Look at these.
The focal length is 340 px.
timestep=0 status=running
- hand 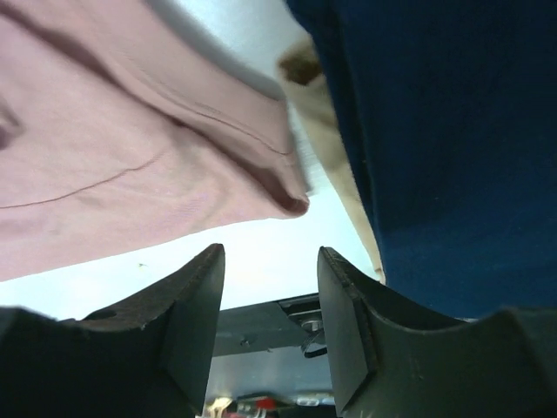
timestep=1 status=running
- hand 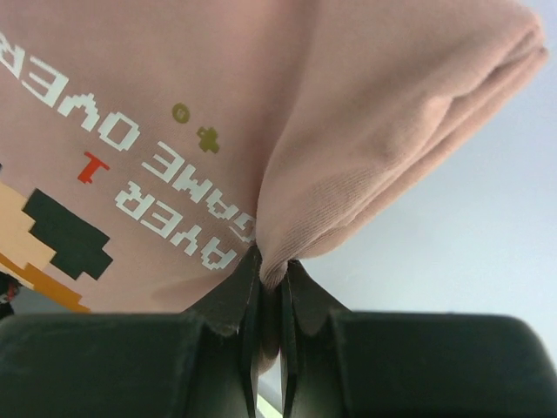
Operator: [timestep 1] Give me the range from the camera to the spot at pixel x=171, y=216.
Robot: 190 millimetres
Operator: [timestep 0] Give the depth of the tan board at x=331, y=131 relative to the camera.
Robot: 146 millimetres
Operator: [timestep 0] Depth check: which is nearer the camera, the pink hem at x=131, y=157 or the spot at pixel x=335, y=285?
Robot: The spot at pixel x=335, y=285
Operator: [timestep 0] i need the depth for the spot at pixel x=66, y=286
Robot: 302 millimetres
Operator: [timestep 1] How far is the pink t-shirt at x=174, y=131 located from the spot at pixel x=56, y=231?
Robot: 98 millimetres
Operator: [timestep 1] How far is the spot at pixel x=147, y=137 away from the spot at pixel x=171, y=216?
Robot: 44 millimetres
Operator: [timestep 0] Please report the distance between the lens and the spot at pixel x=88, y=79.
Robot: 135 millimetres
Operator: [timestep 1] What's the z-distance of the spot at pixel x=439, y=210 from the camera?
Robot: 292 millimetres
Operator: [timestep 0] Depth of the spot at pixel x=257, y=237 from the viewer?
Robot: 230 millimetres
